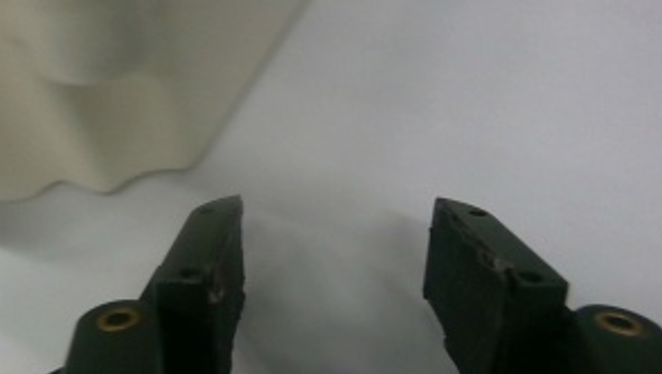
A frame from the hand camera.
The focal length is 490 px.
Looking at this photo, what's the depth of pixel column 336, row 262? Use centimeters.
11.7 cm.
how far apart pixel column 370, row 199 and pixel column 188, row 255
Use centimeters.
6.4 cm.
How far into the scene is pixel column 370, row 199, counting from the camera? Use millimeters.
127 mm.
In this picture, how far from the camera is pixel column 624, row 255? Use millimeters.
126 mm.
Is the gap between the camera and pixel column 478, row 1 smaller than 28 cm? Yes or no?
Yes.
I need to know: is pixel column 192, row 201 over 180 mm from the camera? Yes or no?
No.
